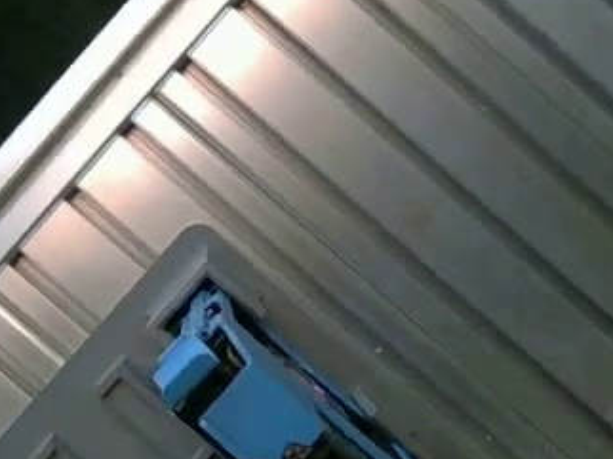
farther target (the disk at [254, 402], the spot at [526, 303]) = The spot at [526, 303].
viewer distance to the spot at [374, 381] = 0.361 metres.
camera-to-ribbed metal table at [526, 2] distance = 0.364 metres.
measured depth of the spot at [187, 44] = 0.344 metres.
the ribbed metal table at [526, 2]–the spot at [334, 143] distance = 0.114 metres.
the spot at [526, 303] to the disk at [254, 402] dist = 0.210 metres.
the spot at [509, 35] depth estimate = 0.363 metres.
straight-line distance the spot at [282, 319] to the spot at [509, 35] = 0.171 metres.
